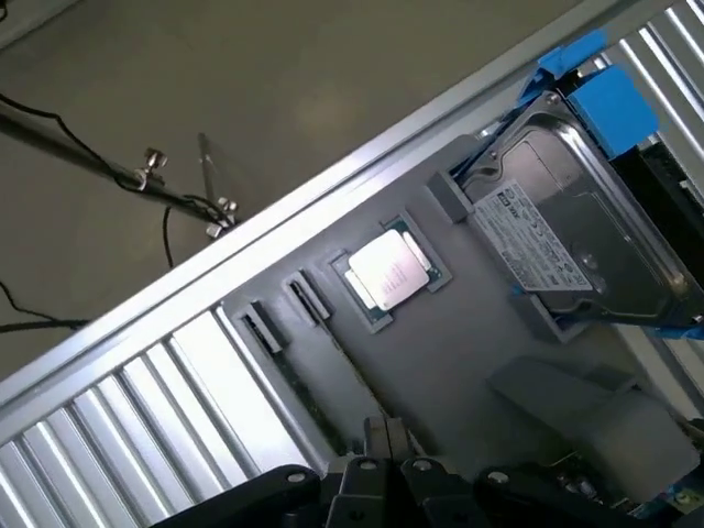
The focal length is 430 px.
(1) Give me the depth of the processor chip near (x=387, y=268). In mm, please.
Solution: ~275 millimeters.
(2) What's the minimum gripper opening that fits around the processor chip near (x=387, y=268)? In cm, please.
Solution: ~4 centimeters.
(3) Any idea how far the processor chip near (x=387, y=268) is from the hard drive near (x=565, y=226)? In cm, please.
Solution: ~12 centimeters.
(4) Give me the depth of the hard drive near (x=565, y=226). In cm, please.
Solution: ~18 centimeters.
